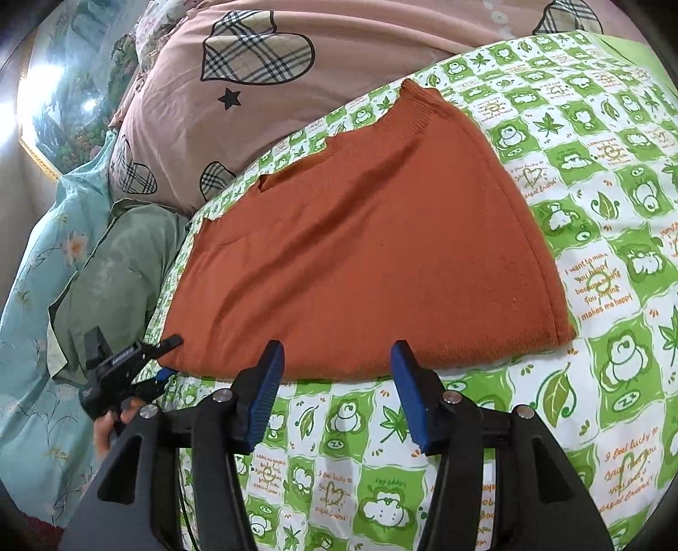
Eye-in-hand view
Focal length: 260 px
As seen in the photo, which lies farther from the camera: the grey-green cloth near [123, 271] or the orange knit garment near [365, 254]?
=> the grey-green cloth
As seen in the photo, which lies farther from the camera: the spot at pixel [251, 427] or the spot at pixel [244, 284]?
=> the spot at pixel [244, 284]
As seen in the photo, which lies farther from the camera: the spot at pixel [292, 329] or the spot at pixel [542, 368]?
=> the spot at pixel [292, 329]
